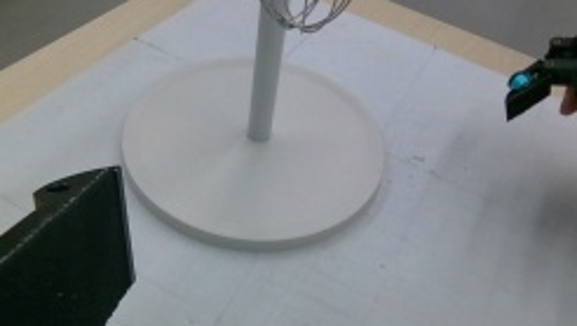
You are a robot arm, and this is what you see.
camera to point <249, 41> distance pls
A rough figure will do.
The camera is 21 in from point <249, 41>.

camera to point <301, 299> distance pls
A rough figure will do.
The camera is 13 in from point <301, 299>.

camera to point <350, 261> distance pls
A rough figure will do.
The camera is 14 in from point <350, 261>.

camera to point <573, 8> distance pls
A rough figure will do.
The camera is 80 in from point <573, 8>.

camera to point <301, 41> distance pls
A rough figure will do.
The camera is 21 in from point <301, 41>.

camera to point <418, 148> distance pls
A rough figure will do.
The camera is 17 in from point <418, 148>.

